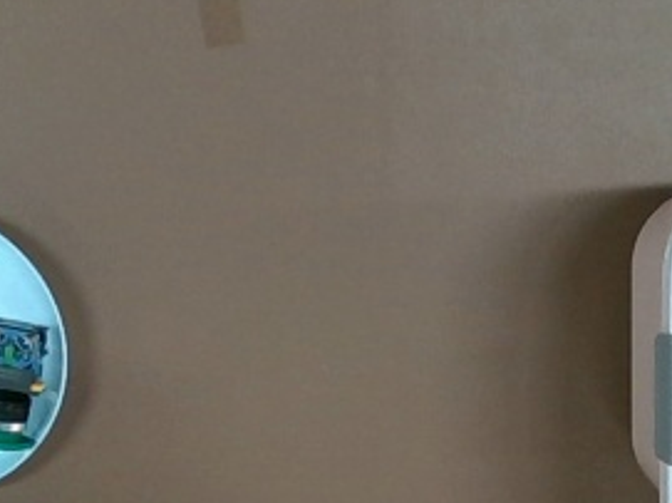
the spot at pixel (274, 499) depth (centimetres):
62
the spot at pixel (579, 241) distance to camera (centimetres):
61
the spot at pixel (670, 100) depth value (centimetres):
61
the spot at pixel (420, 491) range from camera (centimetres):
62
the spot at pixel (125, 43) z-depth (centimetres):
60
the spot at pixel (363, 102) distance to camera (centimetres):
61
camera-to-spot at pixel (234, 372) distance (centimetres):
61
